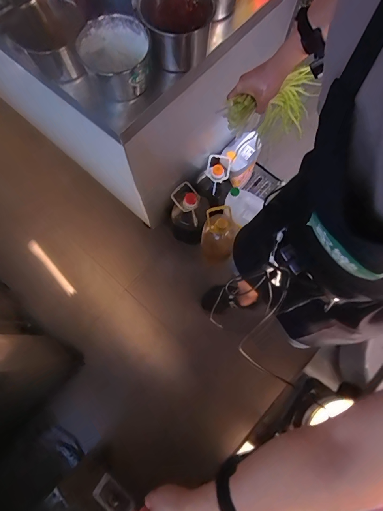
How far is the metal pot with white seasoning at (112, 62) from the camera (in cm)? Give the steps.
Endpoints: (115, 13), (115, 101)
Real size ~ 19.9 cm
Apparent size = 101 - 13 = 88 px
Focal length ~ 310 px
Depth = focal length * real size / apparent size = 310 * 19.9 / 88 = 70.1 cm
